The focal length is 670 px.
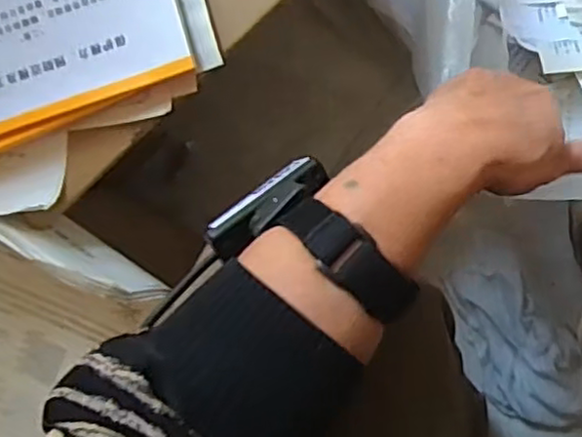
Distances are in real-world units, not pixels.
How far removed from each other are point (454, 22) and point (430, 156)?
0.714 feet

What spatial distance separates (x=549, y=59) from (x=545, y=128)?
0.305 m

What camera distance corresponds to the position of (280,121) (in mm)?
783

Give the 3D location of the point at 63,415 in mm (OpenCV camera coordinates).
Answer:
(-84, 74, 291)

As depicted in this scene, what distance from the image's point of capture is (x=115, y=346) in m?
0.307

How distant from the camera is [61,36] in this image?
426mm

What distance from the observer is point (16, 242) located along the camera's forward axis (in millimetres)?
446

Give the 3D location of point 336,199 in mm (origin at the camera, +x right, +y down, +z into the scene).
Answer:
(23, -10, 311)

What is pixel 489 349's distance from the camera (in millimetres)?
749

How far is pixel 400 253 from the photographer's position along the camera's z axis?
30.4cm

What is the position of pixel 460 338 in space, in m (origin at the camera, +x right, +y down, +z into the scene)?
(0.199, 0.137, 0.775)

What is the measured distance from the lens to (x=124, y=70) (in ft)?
1.389

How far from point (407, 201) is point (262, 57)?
49.8 centimetres

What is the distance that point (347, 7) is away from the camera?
0.778 meters

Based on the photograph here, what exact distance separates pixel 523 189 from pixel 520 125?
0.116ft

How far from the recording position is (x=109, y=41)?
0.419 metres
